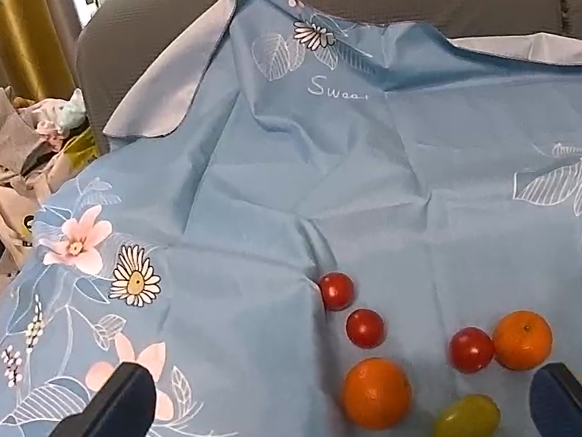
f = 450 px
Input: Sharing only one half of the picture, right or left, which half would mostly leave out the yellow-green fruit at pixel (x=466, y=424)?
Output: left
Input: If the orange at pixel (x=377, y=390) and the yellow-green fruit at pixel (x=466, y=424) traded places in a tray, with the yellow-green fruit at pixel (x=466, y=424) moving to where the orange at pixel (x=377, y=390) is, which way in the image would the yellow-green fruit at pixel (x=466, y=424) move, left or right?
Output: left
